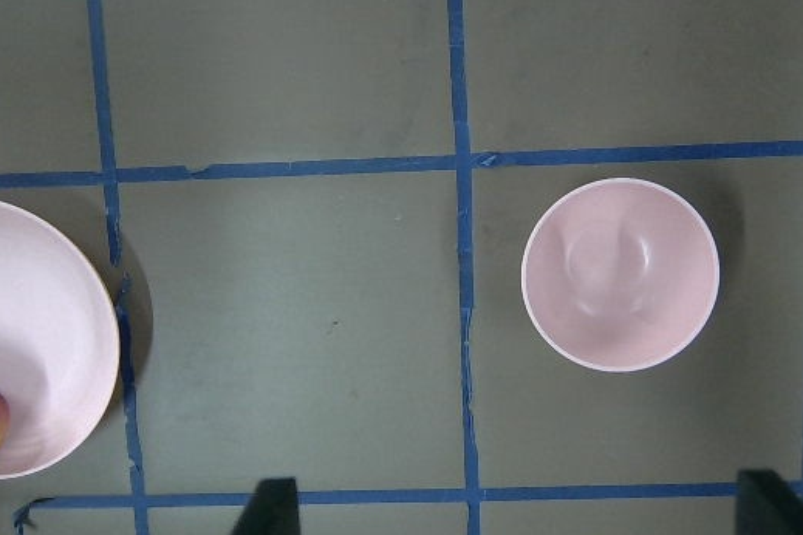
vertical gripper-frame offset to the bowl near (619, 262) in cm?
Answer: up: 0.4
At what distance from the camera does the bowl near (619, 262) appear in cm? Number only.
Answer: 48.3
sideways move needed to align with the bowl near (619, 262) in cm?
Answer: right: 9.3
